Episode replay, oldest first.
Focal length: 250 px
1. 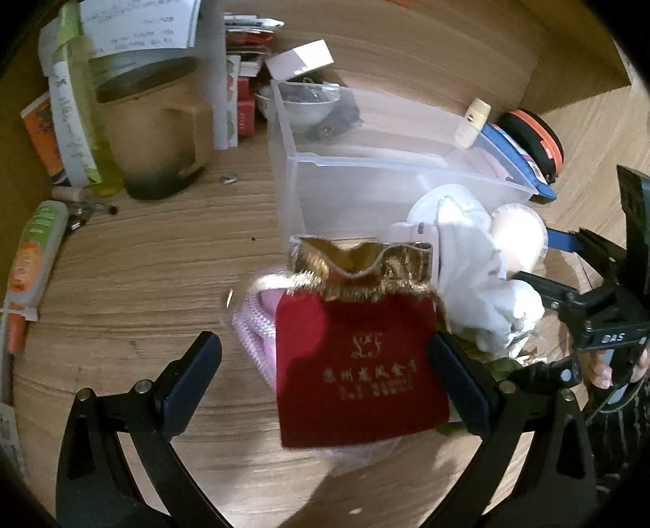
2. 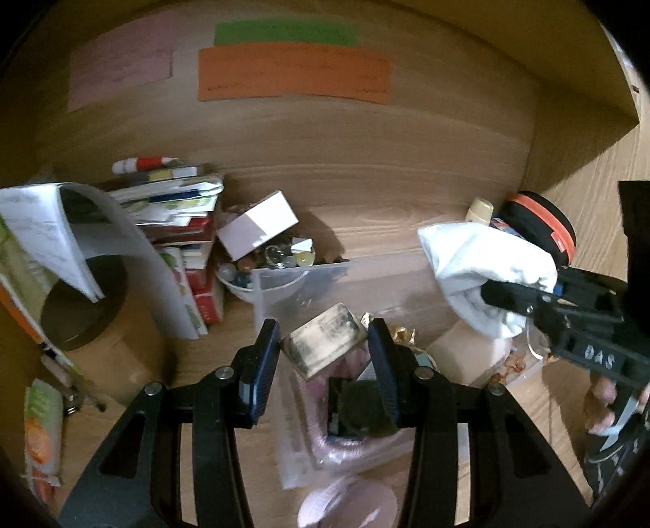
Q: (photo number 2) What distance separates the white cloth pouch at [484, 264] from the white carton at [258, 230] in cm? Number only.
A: 18.5
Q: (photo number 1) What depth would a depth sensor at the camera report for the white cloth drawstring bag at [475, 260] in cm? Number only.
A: 11.9
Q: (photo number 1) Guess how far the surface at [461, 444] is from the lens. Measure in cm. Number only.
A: 11.2
